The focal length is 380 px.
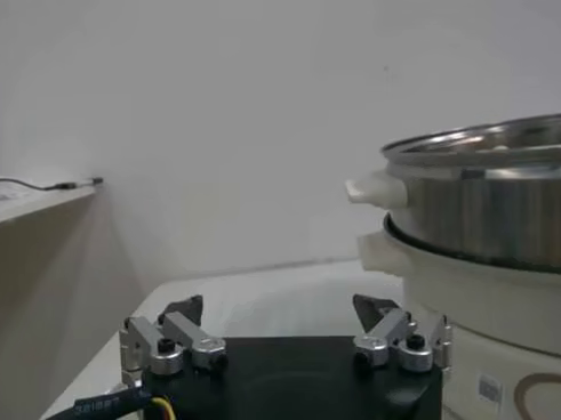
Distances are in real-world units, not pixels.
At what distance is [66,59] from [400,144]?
2.077 ft

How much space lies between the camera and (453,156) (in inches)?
10.25

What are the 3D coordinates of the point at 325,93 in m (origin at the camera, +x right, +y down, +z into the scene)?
(0.077, -0.204, 0.667)

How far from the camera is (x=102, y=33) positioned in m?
0.67

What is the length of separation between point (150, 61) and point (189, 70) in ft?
0.24

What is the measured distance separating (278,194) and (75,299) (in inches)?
19.52

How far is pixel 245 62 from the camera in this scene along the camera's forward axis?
665mm

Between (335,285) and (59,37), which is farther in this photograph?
(59,37)

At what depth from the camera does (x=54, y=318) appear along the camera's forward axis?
0.79m

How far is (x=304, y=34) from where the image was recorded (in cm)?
65.1

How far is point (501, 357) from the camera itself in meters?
0.26

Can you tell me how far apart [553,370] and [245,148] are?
0.55 metres

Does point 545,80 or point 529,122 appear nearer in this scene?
point 529,122

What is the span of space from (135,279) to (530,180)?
0.71 m

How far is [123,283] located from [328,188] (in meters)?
0.46

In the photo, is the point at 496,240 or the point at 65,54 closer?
the point at 496,240

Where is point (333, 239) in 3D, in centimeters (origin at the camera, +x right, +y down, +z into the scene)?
(9.7, 5.5, 71.3)

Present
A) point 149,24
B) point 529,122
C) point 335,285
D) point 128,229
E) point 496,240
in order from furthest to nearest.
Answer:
point 128,229 → point 149,24 → point 335,285 → point 529,122 → point 496,240

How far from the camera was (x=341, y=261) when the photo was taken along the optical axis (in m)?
0.71

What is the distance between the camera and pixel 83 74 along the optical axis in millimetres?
688

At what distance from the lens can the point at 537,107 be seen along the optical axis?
655 millimetres

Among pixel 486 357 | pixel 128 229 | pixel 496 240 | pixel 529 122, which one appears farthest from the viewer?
pixel 128 229

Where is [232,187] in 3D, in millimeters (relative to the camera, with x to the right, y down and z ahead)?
(-91, -42, 709)
